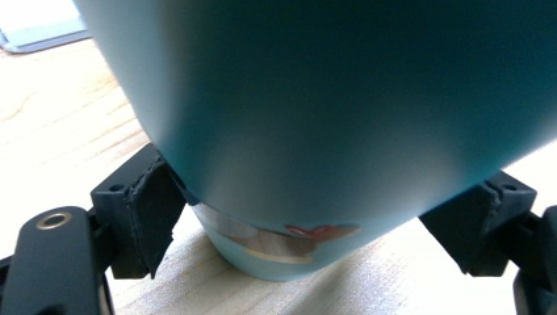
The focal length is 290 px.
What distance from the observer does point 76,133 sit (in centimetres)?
13.1

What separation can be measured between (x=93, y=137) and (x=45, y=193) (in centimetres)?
3.1

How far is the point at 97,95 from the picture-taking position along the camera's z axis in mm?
146

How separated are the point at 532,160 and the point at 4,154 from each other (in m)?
0.263

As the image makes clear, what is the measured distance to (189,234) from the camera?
0.365 ft

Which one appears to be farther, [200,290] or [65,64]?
[65,64]

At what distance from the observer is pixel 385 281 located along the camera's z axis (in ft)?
0.361

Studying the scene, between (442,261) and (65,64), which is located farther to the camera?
(65,64)

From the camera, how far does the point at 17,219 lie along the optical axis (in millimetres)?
107

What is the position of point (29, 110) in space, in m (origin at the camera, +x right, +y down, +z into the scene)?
(-0.119, -0.022, 0.135)

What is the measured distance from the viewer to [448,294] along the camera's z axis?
11.0 centimetres

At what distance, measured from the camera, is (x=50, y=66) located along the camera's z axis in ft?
0.503

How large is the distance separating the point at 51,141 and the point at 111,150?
0.026 meters

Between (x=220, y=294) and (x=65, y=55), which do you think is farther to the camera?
(x=65, y=55)

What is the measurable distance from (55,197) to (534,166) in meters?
0.236

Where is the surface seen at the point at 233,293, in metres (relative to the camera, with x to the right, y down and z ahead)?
(-0.016, 0.048, 0.101)

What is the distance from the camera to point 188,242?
4.31 inches

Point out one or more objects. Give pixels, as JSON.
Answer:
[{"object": "teal cup", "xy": [340, 112]}]
